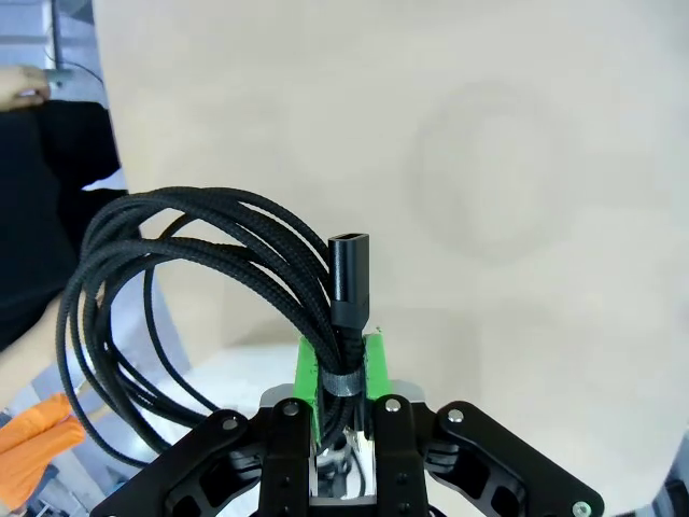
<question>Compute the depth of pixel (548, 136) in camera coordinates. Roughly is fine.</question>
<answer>About 0.26 metres.</answer>
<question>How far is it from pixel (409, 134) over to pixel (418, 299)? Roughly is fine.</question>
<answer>About 0.14 metres.</answer>
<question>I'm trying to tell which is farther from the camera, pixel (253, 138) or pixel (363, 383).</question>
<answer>Pixel (253, 138).</answer>
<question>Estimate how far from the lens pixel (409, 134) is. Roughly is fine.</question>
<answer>About 0.29 metres.</answer>
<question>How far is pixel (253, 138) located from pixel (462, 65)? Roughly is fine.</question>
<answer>About 0.18 metres.</answer>
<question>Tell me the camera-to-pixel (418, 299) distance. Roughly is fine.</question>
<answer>About 0.33 metres.</answer>
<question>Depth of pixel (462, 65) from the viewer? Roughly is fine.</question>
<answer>About 0.26 metres.</answer>
